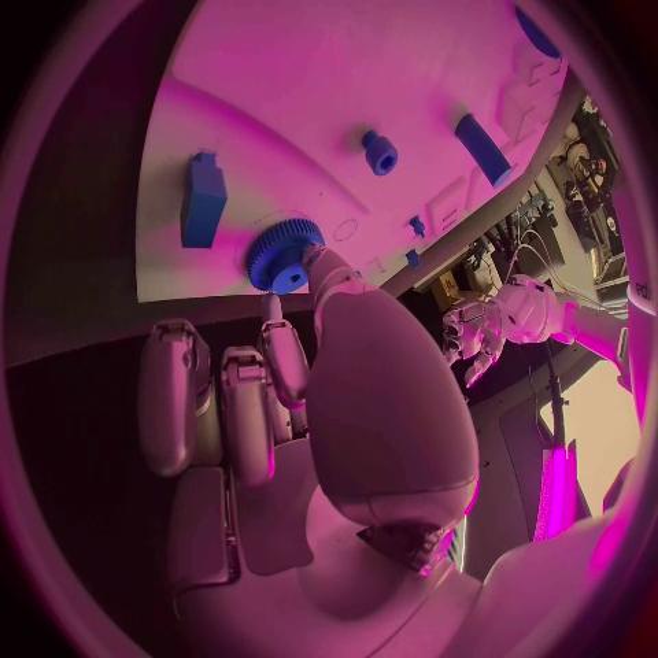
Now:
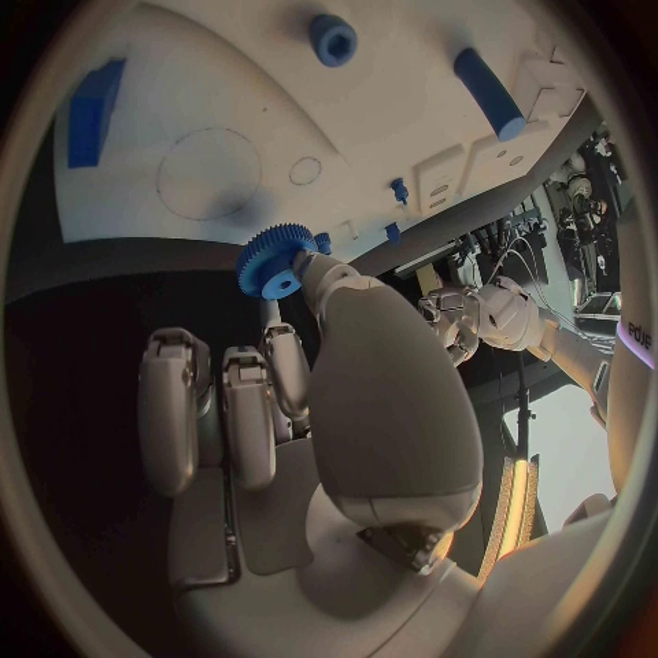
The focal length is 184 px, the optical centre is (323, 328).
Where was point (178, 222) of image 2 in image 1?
[243, 281]
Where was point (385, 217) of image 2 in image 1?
[405, 247]
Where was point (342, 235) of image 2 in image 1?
[370, 269]
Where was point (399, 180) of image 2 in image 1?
[416, 217]
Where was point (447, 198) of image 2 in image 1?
[457, 217]
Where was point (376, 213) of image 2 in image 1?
[398, 246]
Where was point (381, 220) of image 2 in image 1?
[402, 250]
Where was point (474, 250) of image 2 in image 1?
[488, 249]
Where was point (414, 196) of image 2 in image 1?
[429, 226]
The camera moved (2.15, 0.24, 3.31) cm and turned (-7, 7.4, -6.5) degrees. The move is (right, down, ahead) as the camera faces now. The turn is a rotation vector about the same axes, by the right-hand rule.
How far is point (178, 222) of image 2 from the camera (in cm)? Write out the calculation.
Match in image 1: (243, 281)
Lens distortion: too large to triangulate
Depth ~ 9.7 cm
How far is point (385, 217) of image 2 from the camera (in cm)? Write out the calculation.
Match in image 1: (405, 247)
Lens distortion: too large to triangulate
Depth ~ 22.5 cm
